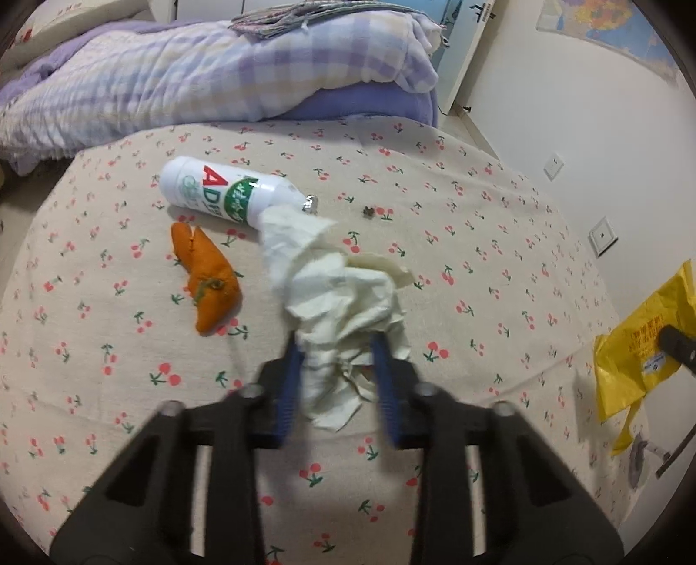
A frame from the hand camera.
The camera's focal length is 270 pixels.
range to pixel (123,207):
6.4 in.
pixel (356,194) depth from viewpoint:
8.5 in.
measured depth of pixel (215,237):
6.5 in.
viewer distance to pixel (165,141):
8.8 in.
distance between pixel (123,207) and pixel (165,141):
4.4 in.
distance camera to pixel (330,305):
4.1 in.
